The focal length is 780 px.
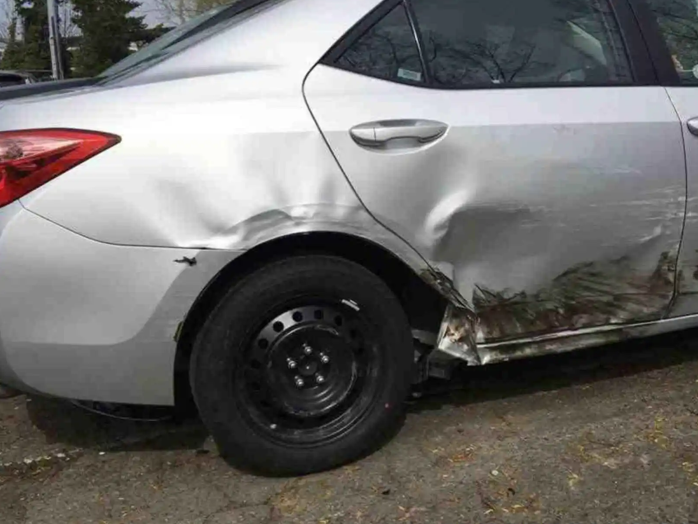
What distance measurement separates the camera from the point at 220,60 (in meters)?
2.56

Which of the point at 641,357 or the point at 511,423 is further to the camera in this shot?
the point at 641,357

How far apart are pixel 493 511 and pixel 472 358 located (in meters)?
0.55

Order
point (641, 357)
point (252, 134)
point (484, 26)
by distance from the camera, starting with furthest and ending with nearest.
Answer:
point (641, 357) > point (484, 26) > point (252, 134)

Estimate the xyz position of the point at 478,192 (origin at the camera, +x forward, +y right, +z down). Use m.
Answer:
(2.61, 0.43, -0.23)

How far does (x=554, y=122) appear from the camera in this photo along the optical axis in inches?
106

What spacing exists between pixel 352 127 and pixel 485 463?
1256 millimetres

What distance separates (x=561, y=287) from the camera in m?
2.83

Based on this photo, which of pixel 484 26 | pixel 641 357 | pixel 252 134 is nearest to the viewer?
pixel 252 134

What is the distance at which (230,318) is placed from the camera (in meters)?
2.43

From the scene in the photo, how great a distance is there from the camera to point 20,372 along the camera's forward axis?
238 cm

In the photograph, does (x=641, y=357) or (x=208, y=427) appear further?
(x=641, y=357)

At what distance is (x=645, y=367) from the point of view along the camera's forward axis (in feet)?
11.5

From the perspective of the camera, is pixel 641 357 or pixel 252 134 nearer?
pixel 252 134

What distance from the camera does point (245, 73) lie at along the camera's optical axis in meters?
2.49

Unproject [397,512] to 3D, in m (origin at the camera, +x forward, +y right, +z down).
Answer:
(2.46, 0.15, 0.79)

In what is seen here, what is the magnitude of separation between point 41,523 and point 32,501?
0.51ft

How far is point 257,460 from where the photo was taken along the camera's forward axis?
101 inches

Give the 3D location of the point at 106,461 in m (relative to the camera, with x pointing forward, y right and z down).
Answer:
(2.81, -0.88, 0.73)

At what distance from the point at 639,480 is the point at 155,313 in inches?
66.3

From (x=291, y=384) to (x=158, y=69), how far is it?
45.5 inches

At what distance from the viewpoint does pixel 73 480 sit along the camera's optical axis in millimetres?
2684

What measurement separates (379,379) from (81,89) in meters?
1.44
